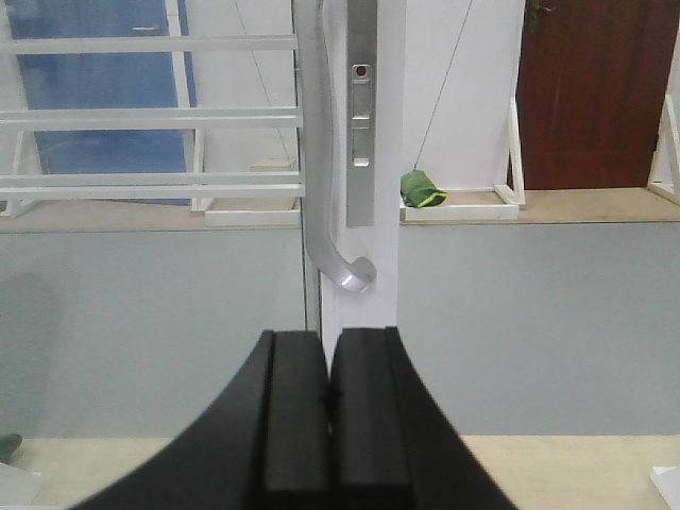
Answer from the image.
Query: Distance of point 540,443 relative to the curved grey J-shaped pull handle seen at 324,191?
Result: 1.1 meters.
Query: how far past the narrow grey lock plate seen at 361,118 is point 540,443, depth-wise
Result: 0.8 meters.
Query: Could you check if the curved grey J-shaped pull handle seen at 324,191 is closer to the camera than 0.4 meters? Yes or no?
Result: No.
Query: Is it more than 0.91 meters from the camera to point 457,309? Yes or no?
Result: Yes.
Query: Could you estimate how far point 642,291 is from the camera?
Result: 2.0 meters.
Query: What is the true 3D distance from point 457,309 to the narrow grey lock plate seen at 361,118?
Result: 1.6 meters.
